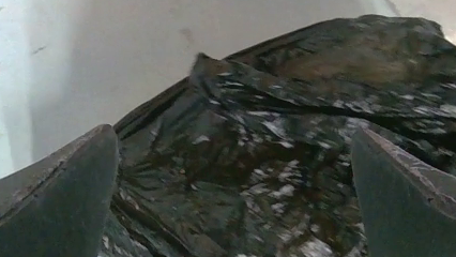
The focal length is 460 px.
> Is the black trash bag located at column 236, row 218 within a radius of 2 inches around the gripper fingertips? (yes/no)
No.
